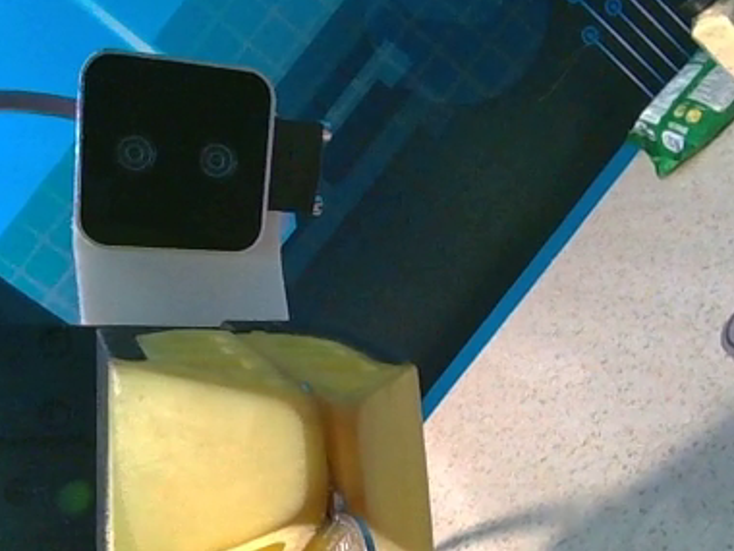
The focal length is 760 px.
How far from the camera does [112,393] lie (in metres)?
0.11

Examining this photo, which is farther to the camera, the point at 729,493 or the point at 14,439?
the point at 729,493

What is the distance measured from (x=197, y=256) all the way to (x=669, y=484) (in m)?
0.31

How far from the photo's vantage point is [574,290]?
2.054 ft

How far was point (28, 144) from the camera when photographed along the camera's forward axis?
669mm

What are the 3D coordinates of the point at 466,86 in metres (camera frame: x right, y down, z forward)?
(0.096, -0.183, 0.751)

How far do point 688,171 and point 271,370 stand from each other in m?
0.57

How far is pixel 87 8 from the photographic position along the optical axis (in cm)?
67.5

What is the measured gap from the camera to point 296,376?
0.11 m

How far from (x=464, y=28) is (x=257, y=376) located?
0.69 m

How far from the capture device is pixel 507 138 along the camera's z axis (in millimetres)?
765

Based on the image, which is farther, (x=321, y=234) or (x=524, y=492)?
(x=321, y=234)

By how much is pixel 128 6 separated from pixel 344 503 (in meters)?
0.68

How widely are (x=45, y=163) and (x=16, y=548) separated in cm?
59.0

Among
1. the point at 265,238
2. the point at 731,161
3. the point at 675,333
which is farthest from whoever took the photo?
the point at 731,161

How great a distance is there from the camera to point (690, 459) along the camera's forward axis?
38.6 centimetres

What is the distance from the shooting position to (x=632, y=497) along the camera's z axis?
0.40m

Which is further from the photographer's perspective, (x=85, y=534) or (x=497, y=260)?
(x=497, y=260)

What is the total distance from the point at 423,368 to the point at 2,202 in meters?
0.43

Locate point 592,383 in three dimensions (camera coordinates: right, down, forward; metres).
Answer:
(0.150, 0.073, 0.508)

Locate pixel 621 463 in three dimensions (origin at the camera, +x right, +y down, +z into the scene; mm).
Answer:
(144, 107, 428)

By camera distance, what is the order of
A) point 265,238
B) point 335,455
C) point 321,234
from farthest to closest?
1. point 321,234
2. point 265,238
3. point 335,455

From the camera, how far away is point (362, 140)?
2.412 ft
